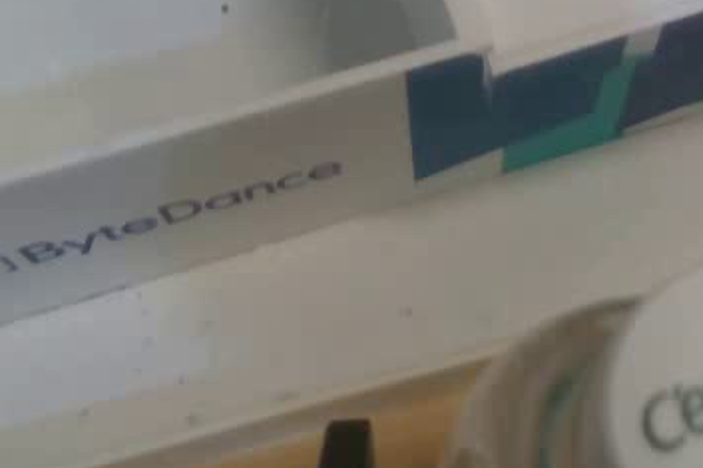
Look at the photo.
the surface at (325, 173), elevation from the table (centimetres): 4
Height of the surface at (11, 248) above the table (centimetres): 5
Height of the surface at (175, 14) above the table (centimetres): 0
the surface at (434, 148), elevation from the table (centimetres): 3
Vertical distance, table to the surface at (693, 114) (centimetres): 0
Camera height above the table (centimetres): 30
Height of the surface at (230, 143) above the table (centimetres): 7
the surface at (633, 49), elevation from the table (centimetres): 6
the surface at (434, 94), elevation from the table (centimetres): 6
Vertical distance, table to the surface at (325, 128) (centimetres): 6
